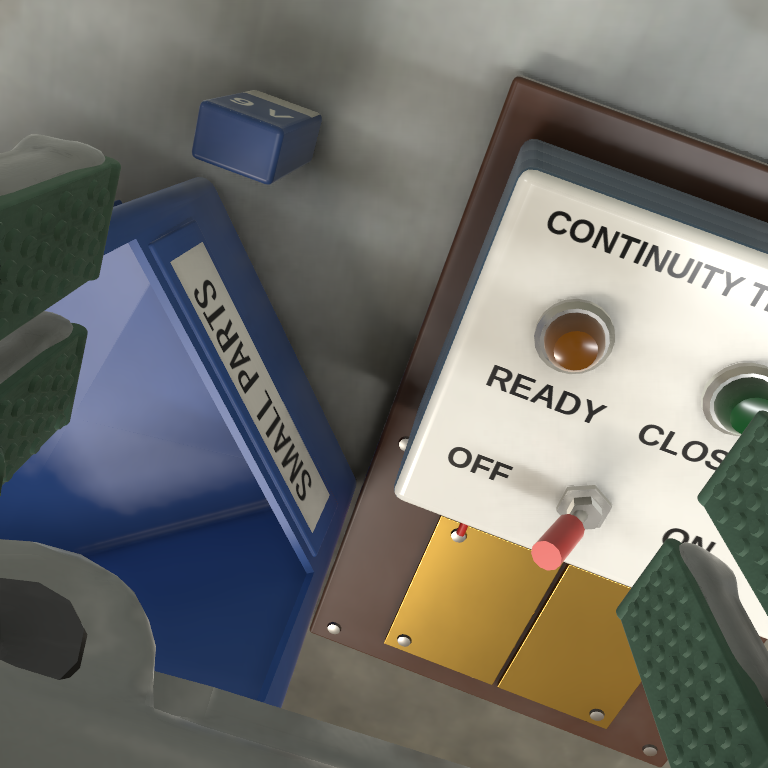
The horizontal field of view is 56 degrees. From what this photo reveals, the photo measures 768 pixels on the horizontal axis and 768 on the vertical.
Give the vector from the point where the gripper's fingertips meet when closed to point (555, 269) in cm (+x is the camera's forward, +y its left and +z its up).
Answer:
(5.8, -4.2, 3.5)

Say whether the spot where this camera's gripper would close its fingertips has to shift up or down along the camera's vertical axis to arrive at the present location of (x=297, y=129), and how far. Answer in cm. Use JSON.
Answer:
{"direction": "up", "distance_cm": 8.4}

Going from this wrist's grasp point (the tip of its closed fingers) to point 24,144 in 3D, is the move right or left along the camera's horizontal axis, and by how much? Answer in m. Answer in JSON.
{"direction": "left", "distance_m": 0.054}

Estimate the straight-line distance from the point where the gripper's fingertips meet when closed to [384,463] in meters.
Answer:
0.169

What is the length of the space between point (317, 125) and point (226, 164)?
0.044 metres

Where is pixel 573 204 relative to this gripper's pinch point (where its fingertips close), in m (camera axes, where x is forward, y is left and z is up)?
(0.050, -0.044, 0.050)

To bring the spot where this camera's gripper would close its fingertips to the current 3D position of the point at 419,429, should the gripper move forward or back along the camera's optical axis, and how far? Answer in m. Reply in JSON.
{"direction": "forward", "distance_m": 0.089}

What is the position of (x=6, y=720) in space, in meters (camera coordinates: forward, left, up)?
(0.032, 0.017, -0.015)

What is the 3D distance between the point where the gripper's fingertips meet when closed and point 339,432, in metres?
0.180

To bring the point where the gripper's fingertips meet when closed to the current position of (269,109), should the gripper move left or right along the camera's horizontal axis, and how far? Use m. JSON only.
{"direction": "left", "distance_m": 0.039}

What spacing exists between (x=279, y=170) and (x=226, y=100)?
26 millimetres

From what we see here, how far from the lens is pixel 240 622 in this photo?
0.257 metres

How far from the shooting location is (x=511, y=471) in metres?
0.216

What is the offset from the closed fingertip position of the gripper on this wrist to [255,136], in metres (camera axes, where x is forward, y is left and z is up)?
(0.082, 0.041, 0.078)

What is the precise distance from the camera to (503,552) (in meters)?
0.300

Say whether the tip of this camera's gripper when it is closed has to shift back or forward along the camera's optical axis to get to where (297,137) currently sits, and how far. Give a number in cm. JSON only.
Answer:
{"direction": "forward", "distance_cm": 9.6}

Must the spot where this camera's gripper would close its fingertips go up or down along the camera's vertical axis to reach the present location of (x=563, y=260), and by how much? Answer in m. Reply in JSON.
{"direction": "up", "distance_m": 0.037}

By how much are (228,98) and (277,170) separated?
2.9 cm

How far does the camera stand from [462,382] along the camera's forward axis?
206 millimetres

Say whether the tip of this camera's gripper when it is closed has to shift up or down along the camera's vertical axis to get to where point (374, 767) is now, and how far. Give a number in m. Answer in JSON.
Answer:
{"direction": "down", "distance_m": 0.017}
